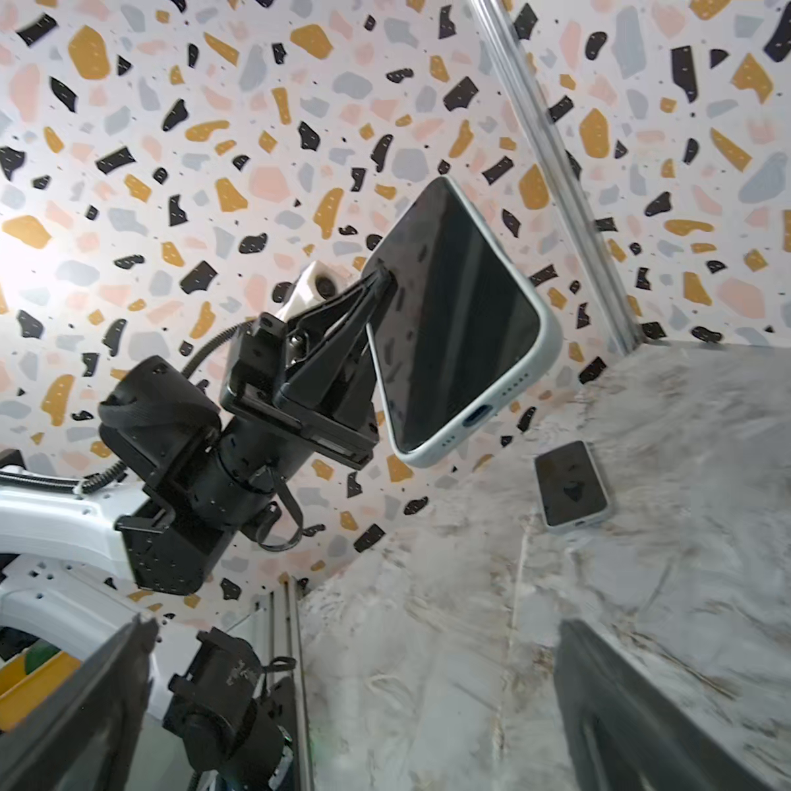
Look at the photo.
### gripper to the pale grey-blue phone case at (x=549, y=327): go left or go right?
Right.

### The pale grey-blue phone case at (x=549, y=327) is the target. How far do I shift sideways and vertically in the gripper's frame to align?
Right: 6.2 centimetres, up: 4.2 centimetres.

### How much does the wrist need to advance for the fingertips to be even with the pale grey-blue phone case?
Approximately 6.8 centimetres.

